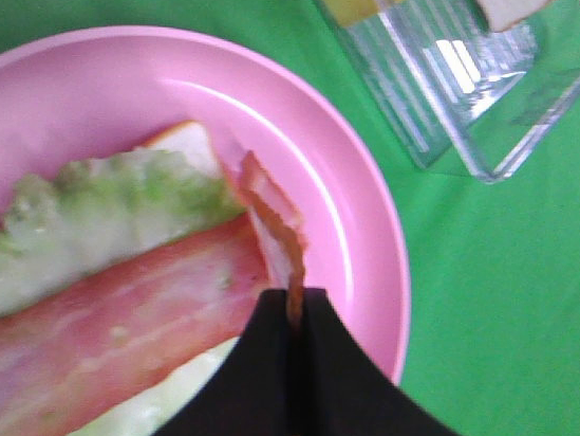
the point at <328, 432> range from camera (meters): 0.068
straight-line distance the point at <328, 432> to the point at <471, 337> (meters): 0.260
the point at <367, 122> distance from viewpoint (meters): 0.270
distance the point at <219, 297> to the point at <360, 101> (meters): 0.131
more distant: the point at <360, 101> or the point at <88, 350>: point at <360, 101>
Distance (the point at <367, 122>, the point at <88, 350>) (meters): 0.170
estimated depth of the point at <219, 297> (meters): 0.197
